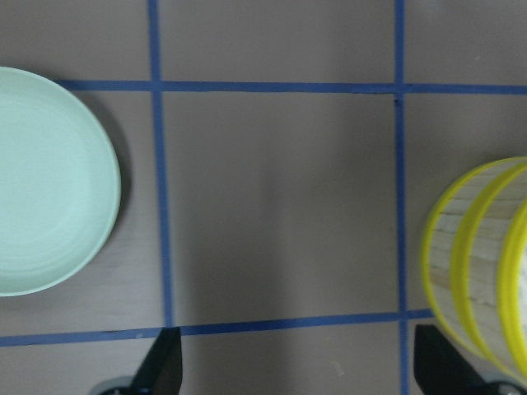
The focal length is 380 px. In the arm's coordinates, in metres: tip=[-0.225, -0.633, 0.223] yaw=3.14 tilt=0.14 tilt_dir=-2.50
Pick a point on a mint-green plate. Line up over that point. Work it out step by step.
Mint-green plate: at (59, 168)
Going straight down, the gripper lands at: (253, 250)
Gap right in the image ≈ -0.182 m
Gap up in the image ≈ 0.084 m
Image right, in the arm's axes = (cos(yaw), sin(yaw)) = (cos(3.14), sin(3.14)) = (-1.000, 0.002)
Image up, in the arm's axes = (-sin(yaw), cos(yaw)) = (-0.002, -1.000)
Move = gap right · image right + gap up · image up = -0.182 · (-1.000, 0.002) + 0.084 · (-0.002, -1.000) = (0.182, -0.084) m
Goal = tip + move = (-0.225, -0.633) + (0.182, -0.084) = (-0.043, -0.717) m
Distance to move = √(0.182² + (-0.084)²) = 0.200 m
Lined up before moving (within 0.02 m)? 0.200 ≥ 0.02, so no
